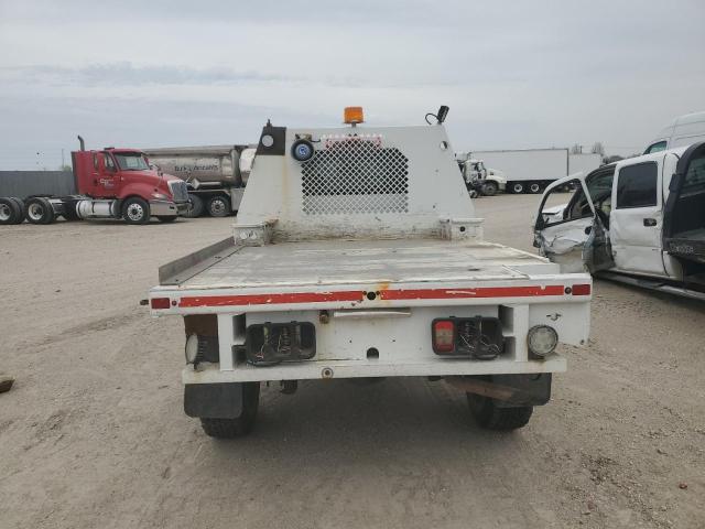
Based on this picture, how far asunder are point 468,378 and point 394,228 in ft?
7.61

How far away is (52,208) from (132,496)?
796 inches

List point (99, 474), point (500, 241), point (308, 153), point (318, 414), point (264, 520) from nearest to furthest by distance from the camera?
point (264, 520), point (99, 474), point (318, 414), point (308, 153), point (500, 241)

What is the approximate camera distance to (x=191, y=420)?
4250 mm

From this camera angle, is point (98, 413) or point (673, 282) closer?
point (98, 413)

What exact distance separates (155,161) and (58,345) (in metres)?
18.9

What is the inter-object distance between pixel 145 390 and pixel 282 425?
1439 millimetres

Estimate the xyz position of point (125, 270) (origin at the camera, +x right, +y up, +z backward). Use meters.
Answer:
(-4.15, -0.11, -10.79)

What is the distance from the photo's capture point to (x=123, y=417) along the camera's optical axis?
4348 mm

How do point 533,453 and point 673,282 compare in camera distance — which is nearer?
point 533,453

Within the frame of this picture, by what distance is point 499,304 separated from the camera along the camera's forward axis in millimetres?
2943

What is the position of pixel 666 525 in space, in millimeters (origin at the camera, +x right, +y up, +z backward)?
(1516, -1255, -2852)

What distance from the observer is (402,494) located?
317cm

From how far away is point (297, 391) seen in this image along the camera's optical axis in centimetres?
477

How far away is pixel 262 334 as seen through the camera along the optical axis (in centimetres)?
299

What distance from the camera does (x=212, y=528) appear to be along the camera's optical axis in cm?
290

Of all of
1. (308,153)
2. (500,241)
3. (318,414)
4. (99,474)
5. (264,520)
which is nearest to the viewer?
(264,520)

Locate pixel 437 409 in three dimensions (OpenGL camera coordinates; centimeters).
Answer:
(63, -106, -433)

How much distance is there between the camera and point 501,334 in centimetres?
299

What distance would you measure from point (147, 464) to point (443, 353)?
1.97 metres

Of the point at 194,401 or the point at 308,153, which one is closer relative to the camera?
the point at 194,401

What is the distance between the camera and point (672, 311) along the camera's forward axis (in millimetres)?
7266

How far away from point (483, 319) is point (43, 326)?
5888mm
